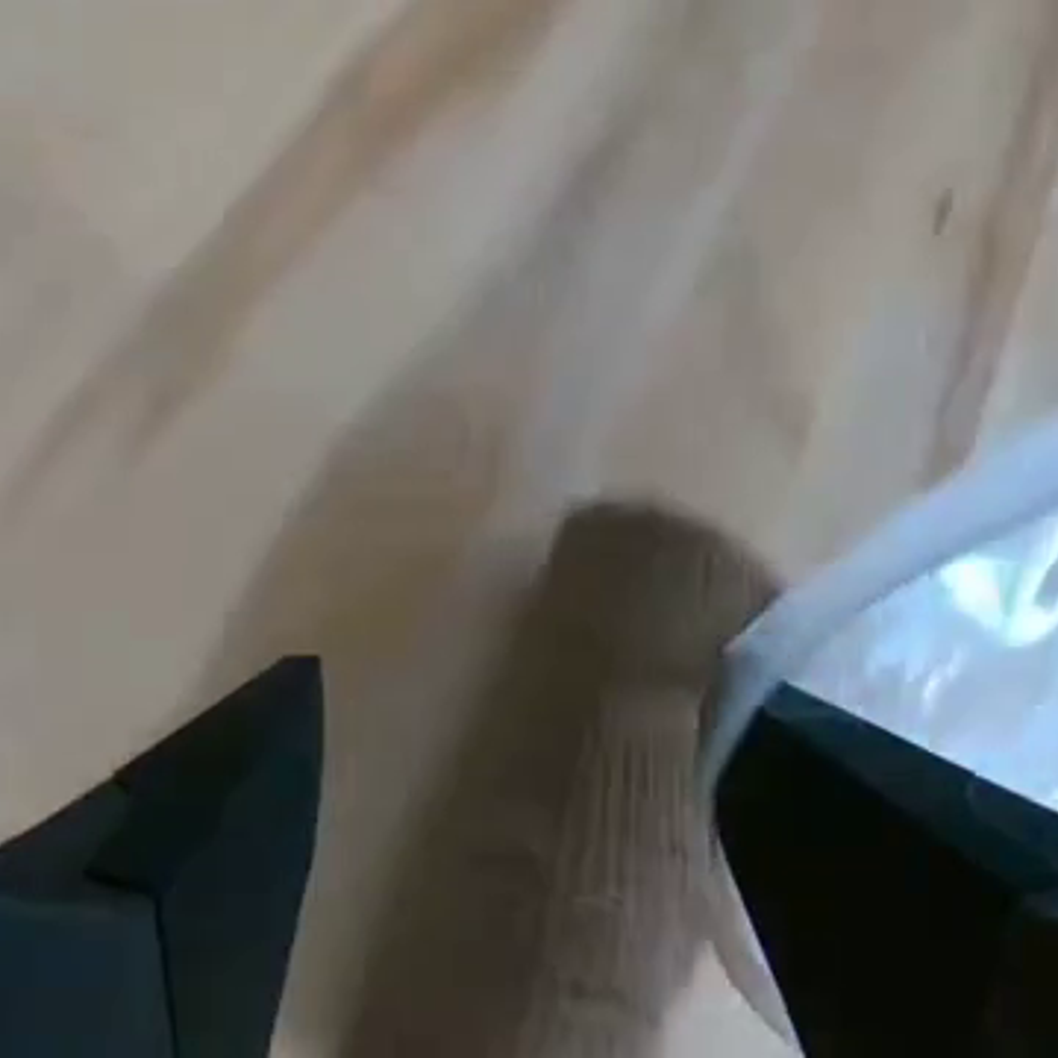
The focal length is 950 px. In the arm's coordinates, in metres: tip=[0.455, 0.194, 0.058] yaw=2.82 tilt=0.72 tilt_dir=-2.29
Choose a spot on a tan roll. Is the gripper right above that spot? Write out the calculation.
Tan roll: pixel (624, 777)
Where the gripper would land: (371, 737)
Offset right in the picture: about 0.050 m
Offset up in the picture: about -0.005 m
Picture right, in the arm's axes = (cos(yaw), sin(yaw)) = (cos(2.82), sin(2.82)) = (-0.949, 0.316)
Picture up, in the arm's axes = (-sin(yaw), cos(yaw)) = (-0.316, -0.949)
Move = offset right * picture right + offset up * picture up = 0.050 * (-0.949, 0.316) + (-0.005) * (-0.316, -0.949) = (-0.046, 0.021) m
Goal = tip + move = (0.455, 0.194) + (-0.046, 0.021) = (0.409, 0.215) m
Distance to move = sqrt((-0.046)^2 + 0.021^2) = 0.051 m
Lined up (within 0.02 m)? 0.051 >= 0.02, so no
